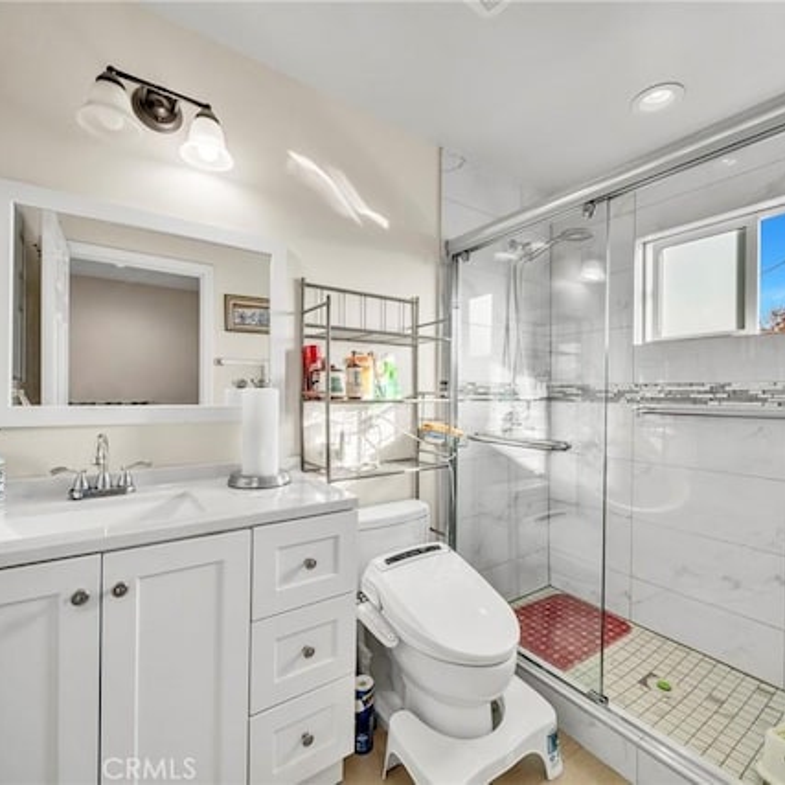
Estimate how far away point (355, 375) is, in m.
1.73
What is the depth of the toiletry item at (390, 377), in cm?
184.1
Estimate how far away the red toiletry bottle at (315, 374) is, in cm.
168.4
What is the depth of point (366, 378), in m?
1.75
